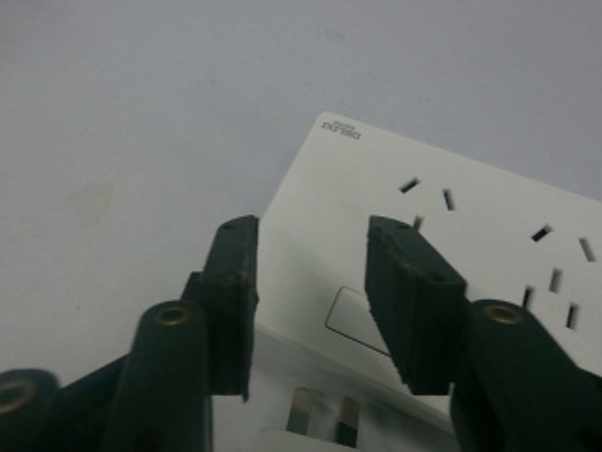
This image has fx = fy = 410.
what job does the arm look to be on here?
It looks like it's working around a power outlet block, possibly to plug something in or pick something up.

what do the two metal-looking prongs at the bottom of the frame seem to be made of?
Metal, by the look of it

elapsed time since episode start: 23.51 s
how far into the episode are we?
We're 23.51 s into the episode.

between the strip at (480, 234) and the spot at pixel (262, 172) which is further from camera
spot at pixel (262, 172)

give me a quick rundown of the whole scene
A dark two-fingered gripper reaches in from the bottom of the frame over a pale, plain surface. A white panel with slotted power outlets lies at an angle on the right, partly hidden by the fingers. Below it, between the fingers, two flat prongs stick out from a white object.

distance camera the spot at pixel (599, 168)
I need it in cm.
17.6

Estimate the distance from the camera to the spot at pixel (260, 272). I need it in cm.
13.2

